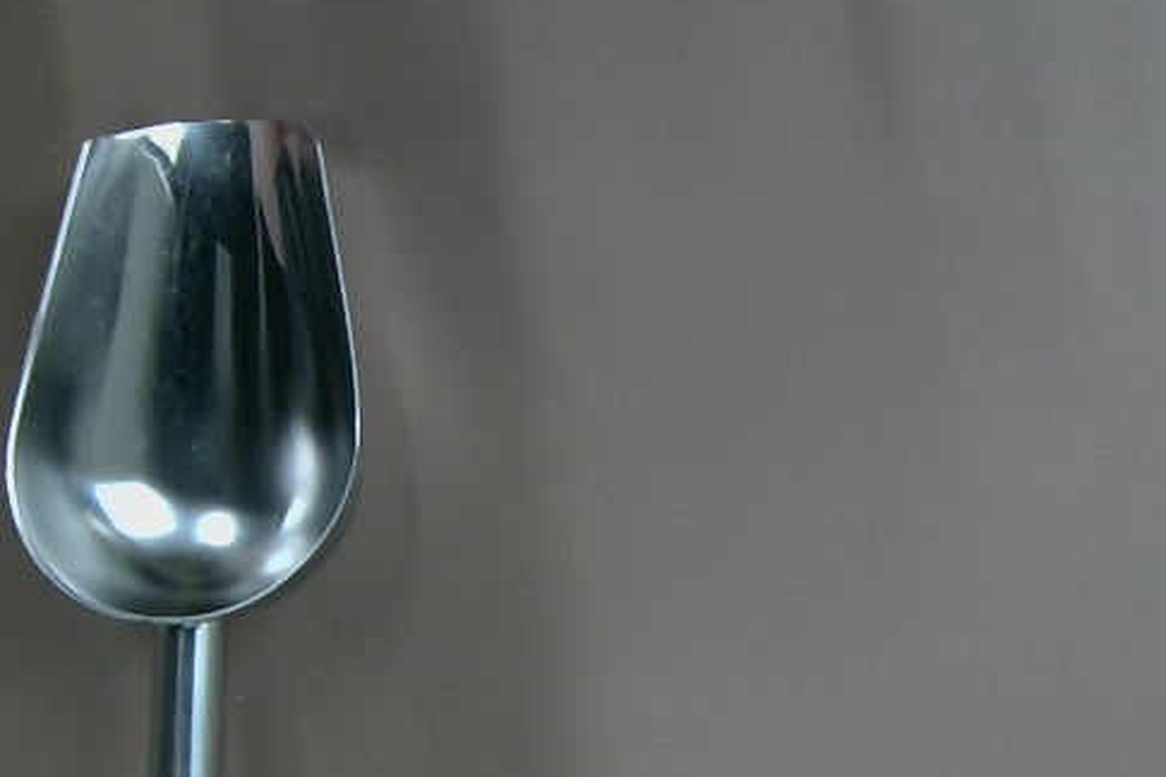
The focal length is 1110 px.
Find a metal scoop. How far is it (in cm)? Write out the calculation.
Pixel: (183, 394)
Opposite edges: (10, 503), (302, 571)
Size in pixels = sqrt((302 - 10)**2 + (571 - 503)**2) = 300 px
Physical size ~ 8.2 cm
Distance = focal length * physical size / size in pixels = 1110 * 8.2 / 300 = 30.3 cm
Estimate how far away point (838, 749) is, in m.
0.345
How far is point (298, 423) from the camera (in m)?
0.318
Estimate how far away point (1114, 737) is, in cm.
34.2
